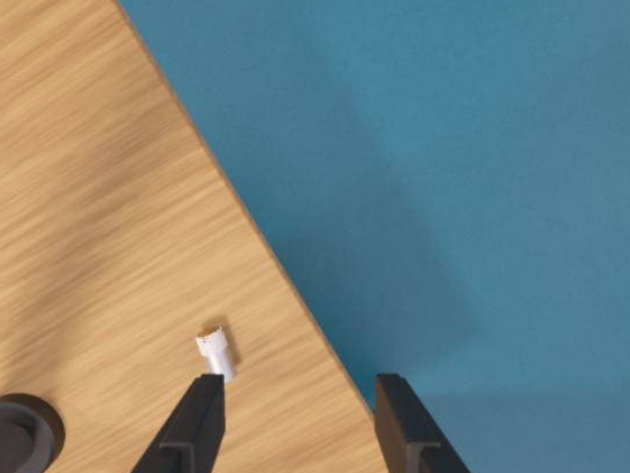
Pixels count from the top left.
Depth of the battery located at (x=217, y=352) from the viewer? Tell me briefly.
Answer:
The depth is 13.6 inches.
Estimate the distance from the camera to pixel (x=143, y=143). Tell me briefly.
Answer:
13.5 inches from the camera.
How far back from the lens is pixel (x=366, y=257)? Tell me briefly.
Answer:
Somewhere near 41.3 inches.
Camera distance of pixel (x=174, y=54)? Tell me briefly.
Answer:
It's about 37.5 inches away.
Which of pixel (x=478, y=219) and pixel (x=133, y=194) is at the front, depth-wise? Tell me briefly.
Answer:
Going with pixel (x=133, y=194).
Of pixel (x=123, y=88) and pixel (x=478, y=369), is the latter farther from the camera? (yes/no)
Answer:
yes
